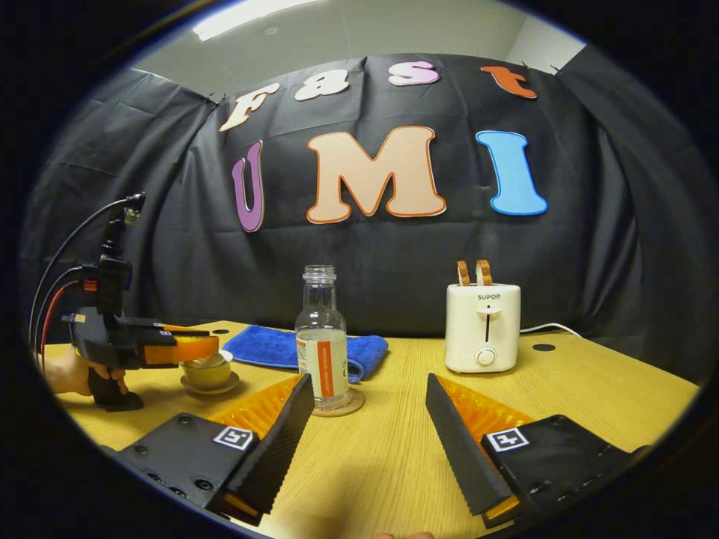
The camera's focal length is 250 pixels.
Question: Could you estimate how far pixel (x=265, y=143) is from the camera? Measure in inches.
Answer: Close to 28.8 in.

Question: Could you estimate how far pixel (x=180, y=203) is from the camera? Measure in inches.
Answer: Close to 29.6 in.

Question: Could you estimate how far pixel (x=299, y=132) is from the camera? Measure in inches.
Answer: Close to 27.1 in.

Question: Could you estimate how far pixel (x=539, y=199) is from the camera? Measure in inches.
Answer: Close to 18.8 in.

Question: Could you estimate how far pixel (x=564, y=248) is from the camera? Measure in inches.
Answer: Close to 18.0 in.

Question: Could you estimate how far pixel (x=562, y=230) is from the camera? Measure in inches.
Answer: Close to 18.0 in.

